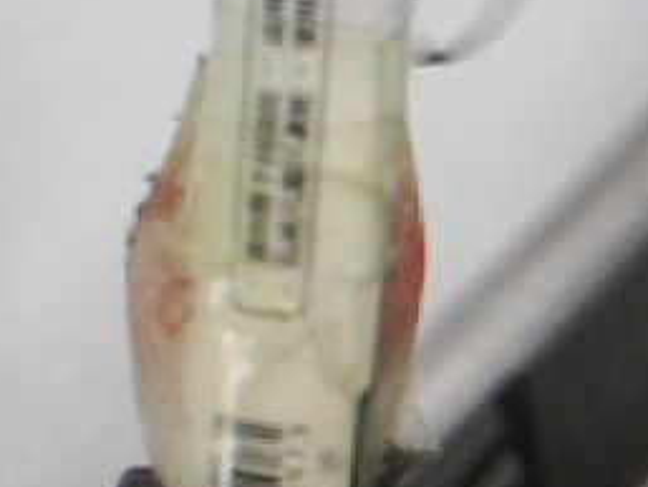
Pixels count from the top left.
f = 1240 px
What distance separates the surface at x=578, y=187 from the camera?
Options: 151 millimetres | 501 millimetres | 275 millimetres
275 millimetres
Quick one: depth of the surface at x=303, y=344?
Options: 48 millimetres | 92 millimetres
92 millimetres
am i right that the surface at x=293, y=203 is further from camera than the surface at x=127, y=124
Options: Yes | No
No
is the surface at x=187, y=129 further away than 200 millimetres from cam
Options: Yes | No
No
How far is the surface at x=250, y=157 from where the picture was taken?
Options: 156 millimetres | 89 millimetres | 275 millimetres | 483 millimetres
89 millimetres
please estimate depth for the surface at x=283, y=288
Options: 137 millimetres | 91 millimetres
91 millimetres
